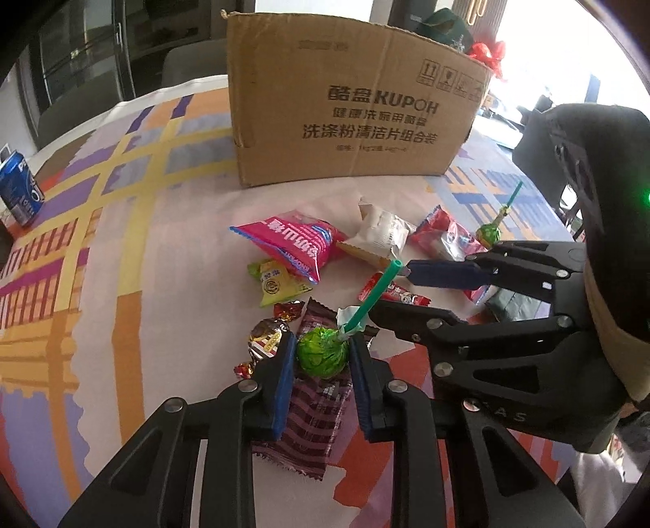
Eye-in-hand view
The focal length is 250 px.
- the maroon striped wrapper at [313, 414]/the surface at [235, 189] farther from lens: The surface at [235, 189]
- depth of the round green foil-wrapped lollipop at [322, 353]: 4.3 inches
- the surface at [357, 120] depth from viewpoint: 6.6 inches
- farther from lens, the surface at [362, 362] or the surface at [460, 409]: The surface at [362, 362]
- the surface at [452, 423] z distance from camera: 2.4 inches
